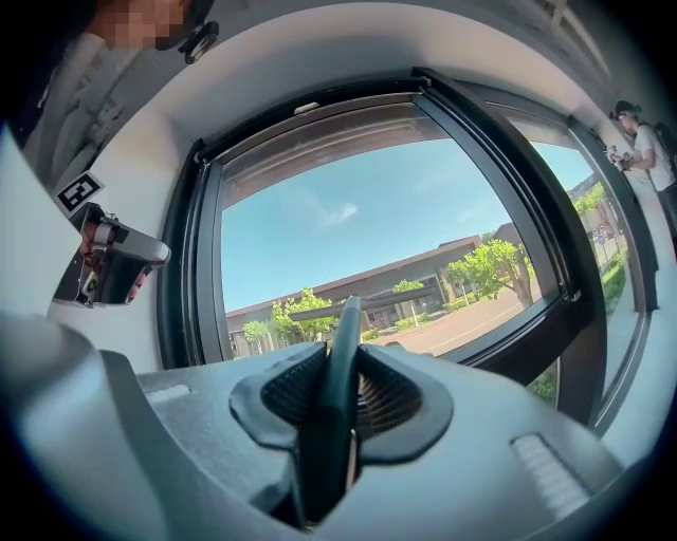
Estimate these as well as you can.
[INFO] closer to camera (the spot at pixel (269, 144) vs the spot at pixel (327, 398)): The spot at pixel (327, 398).
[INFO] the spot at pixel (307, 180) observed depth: 17 inches.
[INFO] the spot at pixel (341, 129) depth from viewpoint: 17 inches.
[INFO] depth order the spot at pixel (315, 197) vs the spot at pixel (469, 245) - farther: The spot at pixel (315, 197).
